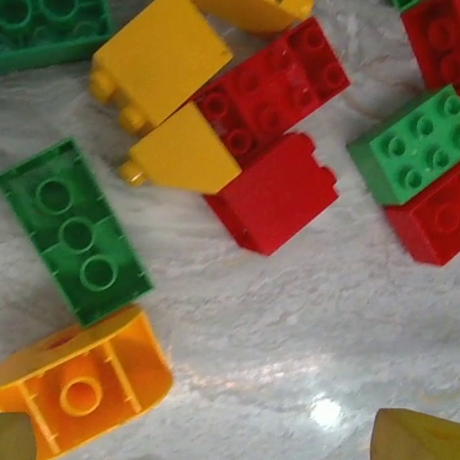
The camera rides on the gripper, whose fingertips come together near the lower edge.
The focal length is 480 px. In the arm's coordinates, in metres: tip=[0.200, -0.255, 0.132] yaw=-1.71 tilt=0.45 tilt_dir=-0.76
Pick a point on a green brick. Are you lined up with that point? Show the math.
Green brick: pixel (75, 229)
Where the gripper would land: (134, 328)
Offset right in the image ≈ -0.020 m
Offset up in the image ≈ 0.038 m
Image right, in the arm's axes = (cos(yaw), sin(yaw)) = (cos(-1.71), sin(-1.71)) = (-0.139, -0.990)
Image up, in the arm's axes = (-sin(yaw), cos(yaw)) = (0.990, -0.139)
Move = offset right × image right + offset up × image up = -0.020 × (-0.139, -0.990) + 0.038 × (0.990, -0.139) = (0.040, 0.015) m
New position = tip + move = (0.200, -0.255) + (0.040, 0.015) = (0.240, -0.240) m
Length of the move = √(0.040² + 0.015²) = 0.043 m
Lined up (within 0.02 m)? 0.043 ≥ 0.02, so no
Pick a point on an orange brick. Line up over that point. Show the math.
Orange brick: pixel (84, 385)
Where the gripper would land: (134, 328)
Offset right in the image ≈ -0.020 m
Offset up in the image ≈ -0.016 m
Image right, in the arm's axes = (cos(yaw), sin(yaw)) = (cos(-1.71), sin(-1.71)) = (-0.139, -0.990)
Image up, in the arm's axes = (-sin(yaw), cos(yaw)) = (0.990, -0.139)
Move = offset right × image right + offset up × image up = -0.020 × (-0.139, -0.990) + (-0.016) × (0.990, -0.139) = (-0.013, 0.022) m
New position = tip + move = (0.200, -0.255) + (-0.013, 0.022) = (0.187, -0.233) m
Length of the move = √((-0.013)² + 0.022²) = 0.026 m
Lined up already (within 0.02 m)? 0.026 ≥ 0.02, so no
